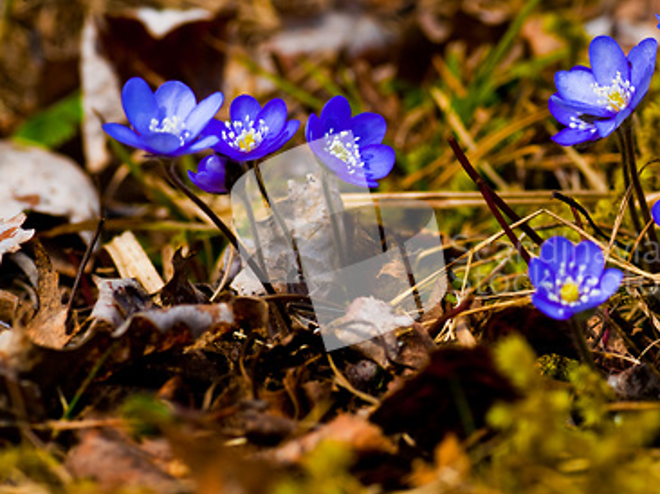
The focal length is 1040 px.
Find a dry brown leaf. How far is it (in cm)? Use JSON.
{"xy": [338, 433], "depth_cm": 22.0}
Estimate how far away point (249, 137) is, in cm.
24.9
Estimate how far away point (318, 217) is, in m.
0.282
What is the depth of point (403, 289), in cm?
28.1
